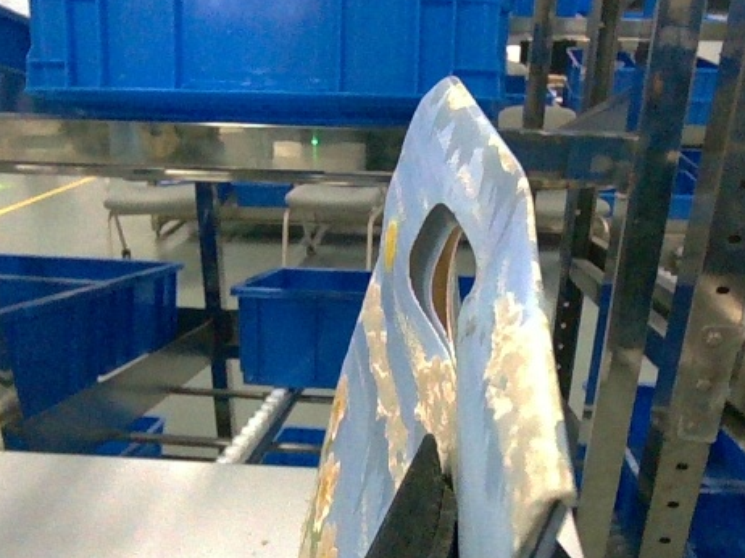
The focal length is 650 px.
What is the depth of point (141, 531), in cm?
59.1
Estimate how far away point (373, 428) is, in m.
0.141
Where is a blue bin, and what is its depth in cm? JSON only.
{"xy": [278, 13], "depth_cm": 52.7}
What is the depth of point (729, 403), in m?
0.646
